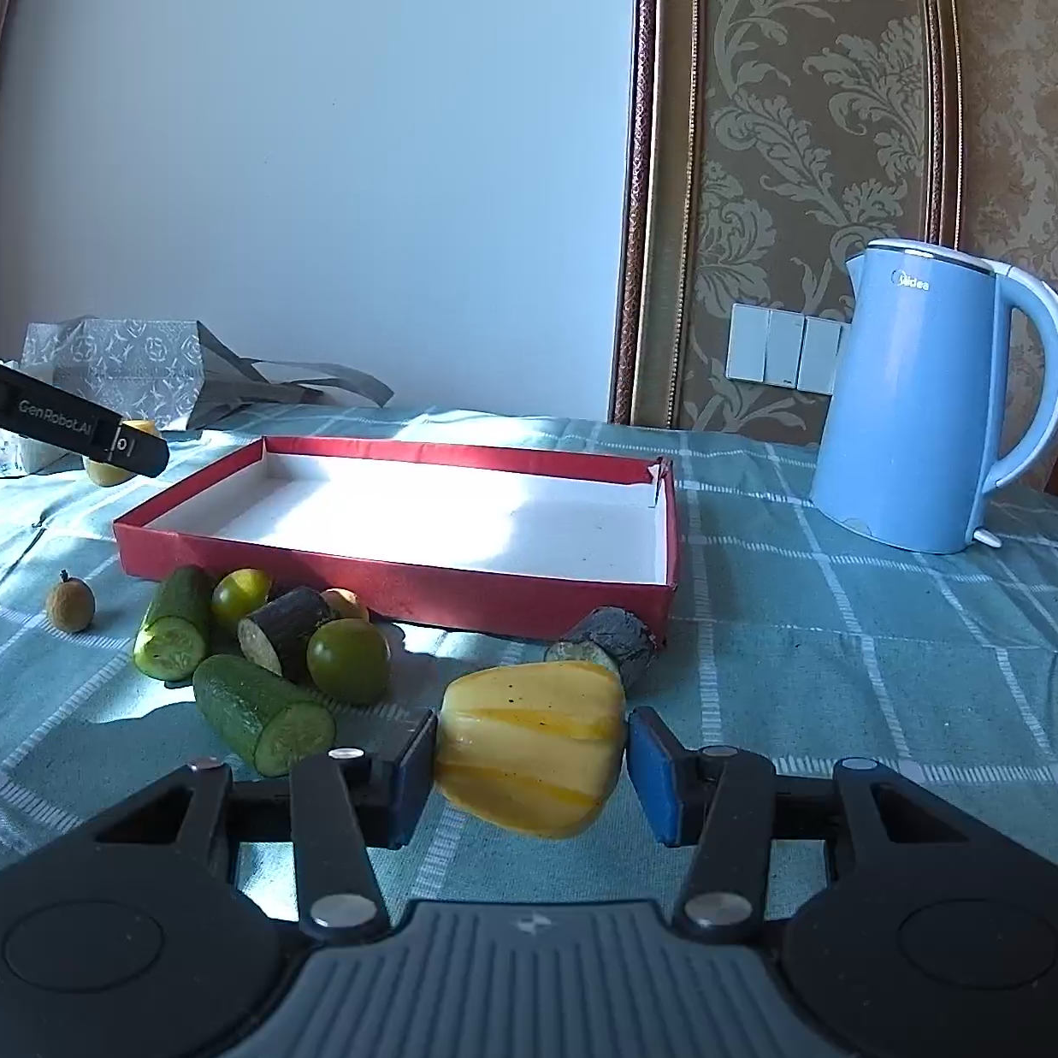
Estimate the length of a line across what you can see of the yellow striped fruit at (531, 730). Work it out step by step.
Actual span ≈ 3.7 cm
Opposite edges: (521, 832), (539, 662)
Apparent span = sqrt((539 - 521)^2 + (832 - 662)^2) = 171 px
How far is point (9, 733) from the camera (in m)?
0.206
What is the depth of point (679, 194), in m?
0.611
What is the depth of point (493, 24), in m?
0.603
